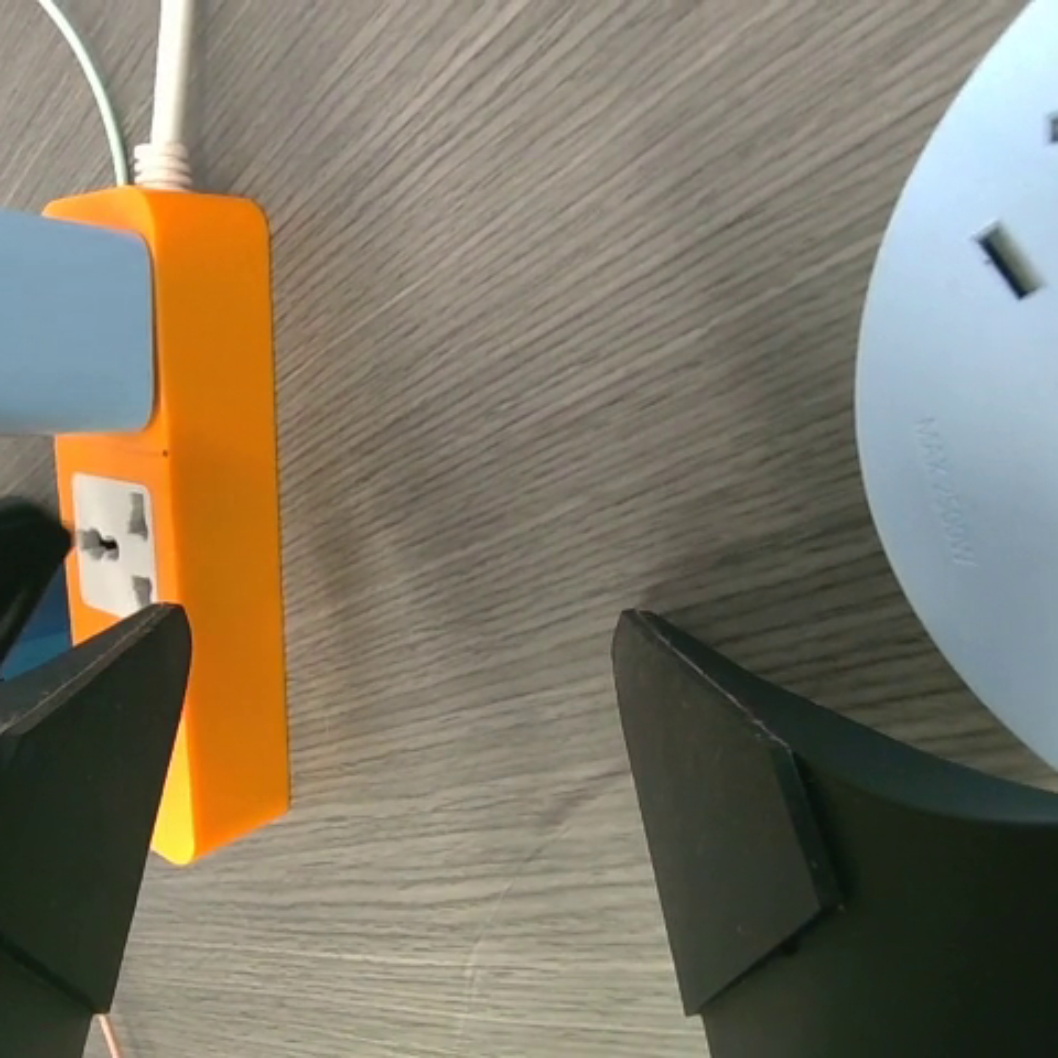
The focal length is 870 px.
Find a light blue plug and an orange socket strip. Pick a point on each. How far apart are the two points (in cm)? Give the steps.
Light blue plug: pixel (36, 325), depth ~ 15.7 cm
Orange socket strip: pixel (206, 452), depth ~ 18.9 cm
Gap across the image ~ 3.2 cm
Depth gap = 18.9 - 15.7 = 3.2 cm
Straight-line distance = sqrt(gap across the image**2 + depth gap**2) = sqrt(3.2**2 + 3.2**2) = 4.5 cm
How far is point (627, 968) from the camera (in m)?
0.165
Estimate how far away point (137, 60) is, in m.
0.217
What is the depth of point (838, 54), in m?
0.117
